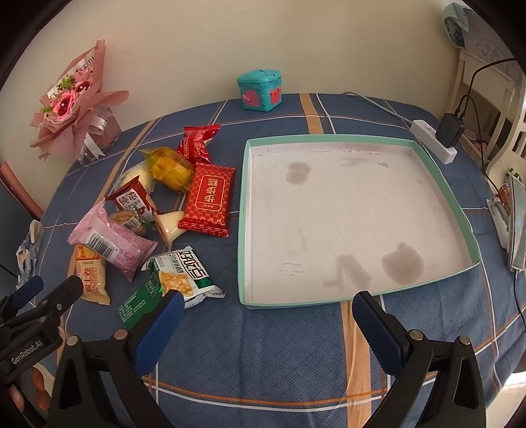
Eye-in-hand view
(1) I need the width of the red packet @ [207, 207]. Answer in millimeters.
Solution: Something like 54 millimeters.
